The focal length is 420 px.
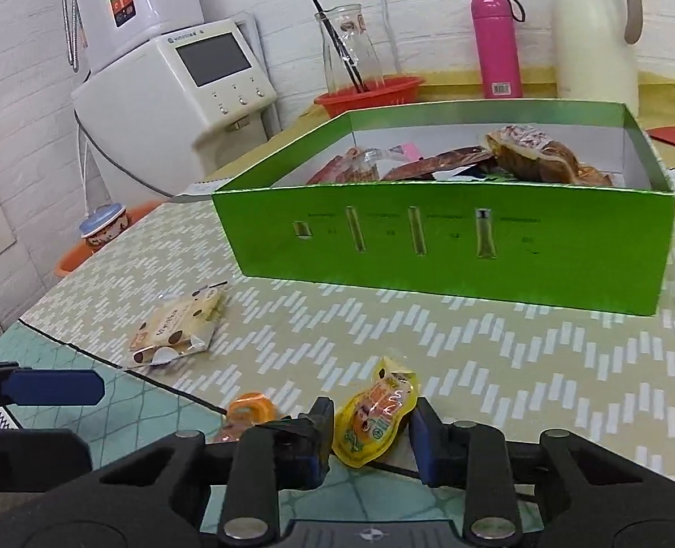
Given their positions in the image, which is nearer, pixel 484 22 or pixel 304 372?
pixel 304 372

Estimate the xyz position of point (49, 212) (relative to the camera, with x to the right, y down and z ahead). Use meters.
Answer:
(-0.761, -0.174, 0.915)

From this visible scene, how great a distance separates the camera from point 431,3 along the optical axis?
623 millimetres

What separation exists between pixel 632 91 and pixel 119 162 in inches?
40.51

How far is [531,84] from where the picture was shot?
23.94 inches

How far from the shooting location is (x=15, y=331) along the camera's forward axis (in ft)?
1.229

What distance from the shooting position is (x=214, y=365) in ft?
0.774

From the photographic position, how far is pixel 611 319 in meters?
0.181

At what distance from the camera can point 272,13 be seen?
2.515 feet

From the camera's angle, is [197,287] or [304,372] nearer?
[304,372]

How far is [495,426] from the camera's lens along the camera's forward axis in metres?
0.155

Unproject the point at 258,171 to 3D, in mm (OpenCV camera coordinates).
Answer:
(-62, -81, 323)

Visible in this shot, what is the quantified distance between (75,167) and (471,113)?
104.0cm

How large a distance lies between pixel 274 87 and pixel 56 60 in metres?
0.644

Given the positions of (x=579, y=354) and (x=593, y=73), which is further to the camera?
(x=593, y=73)

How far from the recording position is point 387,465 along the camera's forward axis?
15.4 cm

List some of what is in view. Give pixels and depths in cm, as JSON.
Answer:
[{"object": "green box", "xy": [451, 241], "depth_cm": 21.2}, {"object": "yellow snack pack", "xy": [375, 416], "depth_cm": 13.2}]

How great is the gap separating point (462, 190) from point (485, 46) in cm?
51.7
